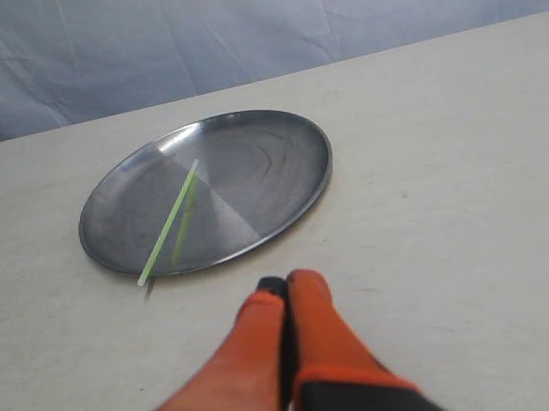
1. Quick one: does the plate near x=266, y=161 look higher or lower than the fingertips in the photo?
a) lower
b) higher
b)
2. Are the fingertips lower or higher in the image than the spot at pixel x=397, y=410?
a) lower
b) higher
b)
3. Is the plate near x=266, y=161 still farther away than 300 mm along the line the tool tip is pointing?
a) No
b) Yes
b)
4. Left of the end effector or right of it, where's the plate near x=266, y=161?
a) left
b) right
a)
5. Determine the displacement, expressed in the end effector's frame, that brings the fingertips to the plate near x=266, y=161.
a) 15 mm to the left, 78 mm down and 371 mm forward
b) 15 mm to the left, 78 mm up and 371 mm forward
a)
